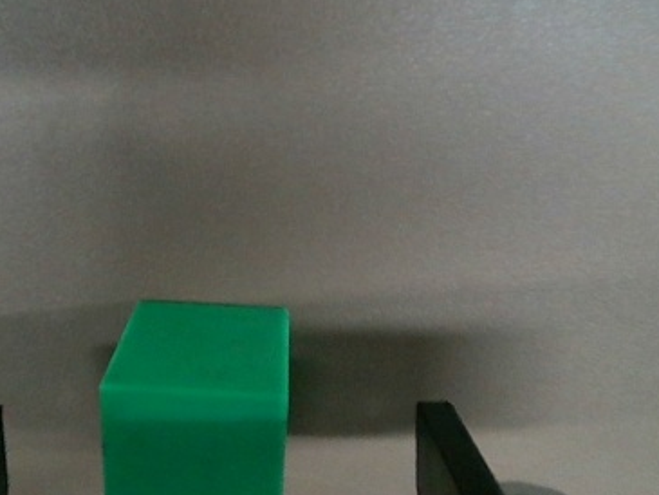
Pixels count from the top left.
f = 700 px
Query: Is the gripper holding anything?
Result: No, it doesn't seem to be gripping anything, though a green block sits between its fingers.
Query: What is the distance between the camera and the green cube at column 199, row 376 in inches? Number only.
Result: 5.3
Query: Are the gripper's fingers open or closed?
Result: Open
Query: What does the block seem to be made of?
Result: It looks like smooth plastic or painted wood.
